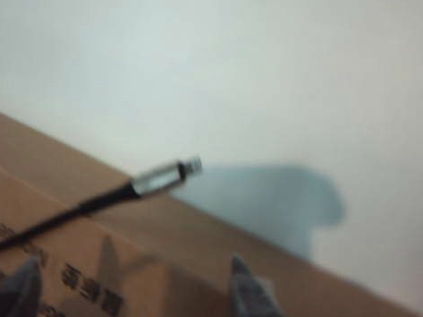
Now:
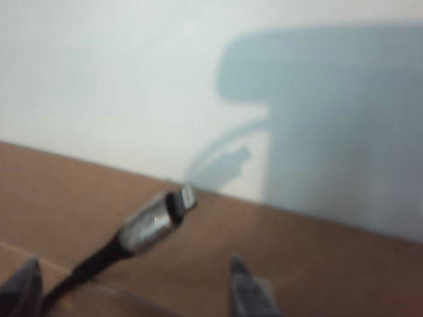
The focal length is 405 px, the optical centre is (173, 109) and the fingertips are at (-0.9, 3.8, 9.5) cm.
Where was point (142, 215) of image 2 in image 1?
[154, 171]
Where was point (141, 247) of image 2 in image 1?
[150, 192]
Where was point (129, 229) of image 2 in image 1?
[140, 179]
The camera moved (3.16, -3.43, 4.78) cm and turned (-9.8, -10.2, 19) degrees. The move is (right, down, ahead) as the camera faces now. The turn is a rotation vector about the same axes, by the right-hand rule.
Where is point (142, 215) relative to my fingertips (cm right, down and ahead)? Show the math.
Same point in image 1: (154, 171)
Lens distortion: small
With the camera's turn undone = (154, 171) rotated by (9.8, 10.2, -19) degrees = (235, 93)
Disparity in y = 93 - 215 = -122 px
Pixels from centre = 93 - 109 = -16 px
Depth = (focal length * move down - pixels from centre * move ahead) / disparity = (405 * (-3.43) - (-16) * 4.78) / (-122) = (-1389.15 - (-76.48)) / (-122) = -1312.67 / (-122) = 10.8 cm
Right of the camera = (x - centre x) * depth / focal length = (142 - 173) * 10.8 / 405 = -0.8 cm
Down from the camera = (y - centre y) * depth / focal length = (215 - 109) * 10.8 / 405 = 2.8 cm
From the fingertips = (right, down, depth) - fingertips = (-0.8, 2.8, 10.8) - (-0.9, 3.8, 9.5) = (0.1, -1.0, 1.3) cm
Between the fingers? no
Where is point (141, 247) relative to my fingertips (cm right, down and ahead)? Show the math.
Same point in image 1: (150, 192)
Lens distortion: small
With the camera's turn undone = (150, 192) rotated by (9.8, 10.2, -19) degrees = (238, 114)
Disparity in y = 114 - 247 = -133 px
Pixels from centre = 114 - 109 = 5 px
Depth = (focal length * move down - pixels from centre * move ahead) / disparity = (405 * (-3.43) - 5 * 4.78) / (-133) = (-1389.15 - 23.9) / (-133) = -1413.05 / (-133) = 10.6 cm
Right of the camera = (x - centre x) * depth / focal length = (141 - 173) * 10.6 / 405 = -0.8 cm
Down from the camera = (y - centre y) * depth / focal length = (247 - 109) * 10.6 / 405 = 3.6 cm
From the fingertips = (right, down, depth) - fingertips = (-0.8, 3.6, 10.6) - (-0.9, 3.8, 9.5) = (0.1, -0.2, 1.1) cm
Between the fingers? maybe
